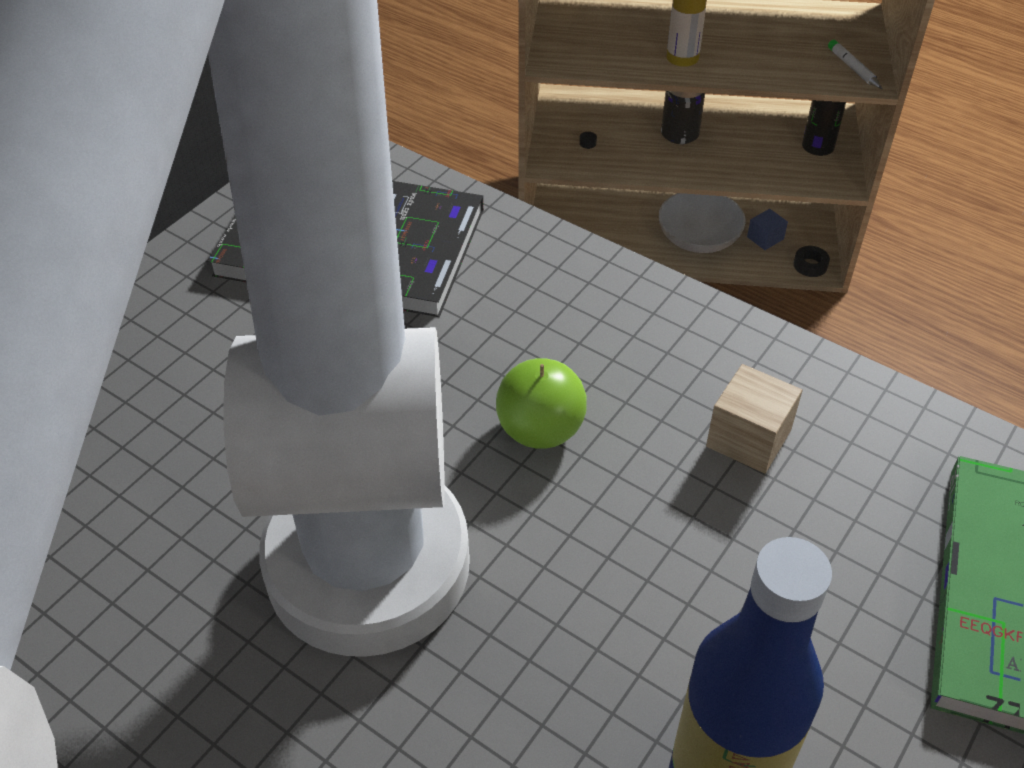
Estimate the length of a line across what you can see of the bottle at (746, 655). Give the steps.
Real size ≈ 5.5 cm
Endpoints: (700, 644), (822, 674)
Size in pixels = sqrt((822 - 700)^2 + (674 - 644)^2) = 126 px
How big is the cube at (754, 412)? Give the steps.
Real size ≈ 6.1 cm
Endpoints: (734, 458), (771, 376)
Size in pixels = sqrt((771 - 734)^2 + (458 - 376)^2) = 90 px
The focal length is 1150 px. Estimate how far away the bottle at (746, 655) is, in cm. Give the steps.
Distance = focal length * real size / size in pixels = 1150 * 5.5 / 126 = 50.2 cm
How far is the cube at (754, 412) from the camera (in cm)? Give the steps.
Distance = focal length * real size / size in pixels = 1150 * 6.1 / 90 = 77.9 cm
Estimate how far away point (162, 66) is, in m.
0.339
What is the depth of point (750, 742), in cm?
52.3
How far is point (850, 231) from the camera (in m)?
1.870
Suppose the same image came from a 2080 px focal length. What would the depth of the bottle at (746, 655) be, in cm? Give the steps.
Distance = focal length * real size / size in pixels = 2080 * 5.5 / 126 = 90.8 cm
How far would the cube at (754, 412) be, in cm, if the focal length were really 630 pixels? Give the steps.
Distance = focal length * real size / size in pixels = 630 * 6.1 / 90 = 42.7 cm
